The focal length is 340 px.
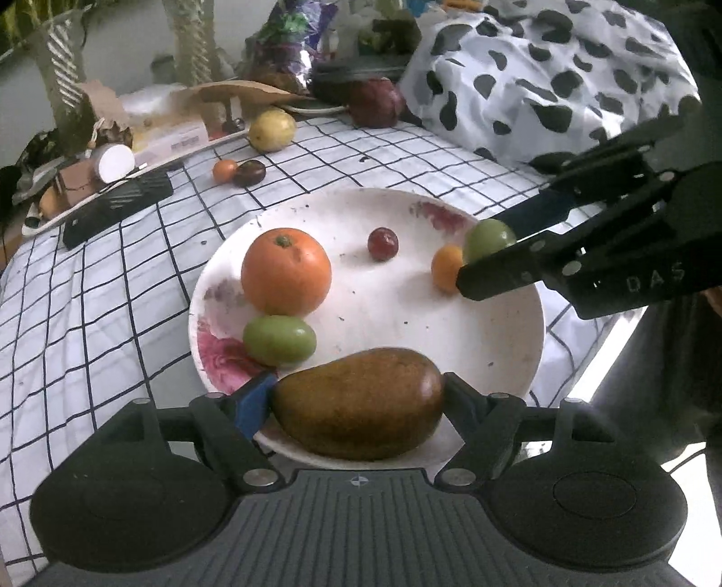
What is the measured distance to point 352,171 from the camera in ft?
1.093

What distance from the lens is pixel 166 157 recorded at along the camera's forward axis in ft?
1.194

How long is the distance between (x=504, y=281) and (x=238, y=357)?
0.136 meters

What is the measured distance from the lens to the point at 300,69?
432mm

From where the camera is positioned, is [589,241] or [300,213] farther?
[300,213]

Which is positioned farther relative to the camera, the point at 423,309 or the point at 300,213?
the point at 300,213

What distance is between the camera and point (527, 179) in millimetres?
341

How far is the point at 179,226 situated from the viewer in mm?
276

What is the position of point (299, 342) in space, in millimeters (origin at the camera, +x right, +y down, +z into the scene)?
(-29, 21, 167)

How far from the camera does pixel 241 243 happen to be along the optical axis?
212 mm

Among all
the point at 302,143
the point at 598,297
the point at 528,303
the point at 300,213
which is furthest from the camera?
the point at 302,143

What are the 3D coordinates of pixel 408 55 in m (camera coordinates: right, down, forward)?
(0.093, -0.456, 0.500)

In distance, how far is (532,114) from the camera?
0.338 meters

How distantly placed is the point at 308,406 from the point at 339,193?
6.89 inches

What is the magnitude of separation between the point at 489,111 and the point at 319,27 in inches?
12.43

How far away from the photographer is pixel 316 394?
0.120 m

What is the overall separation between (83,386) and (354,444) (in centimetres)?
19.0

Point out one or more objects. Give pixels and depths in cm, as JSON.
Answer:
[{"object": "white plate", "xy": [497, 343], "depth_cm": 18.1}, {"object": "small red fruit", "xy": [382, 244], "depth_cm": 22.5}, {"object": "brown mango", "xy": [359, 402], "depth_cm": 11.5}, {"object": "small orange fruit", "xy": [446, 267], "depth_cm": 20.2}, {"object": "green fruit", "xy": [280, 340], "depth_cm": 16.3}]
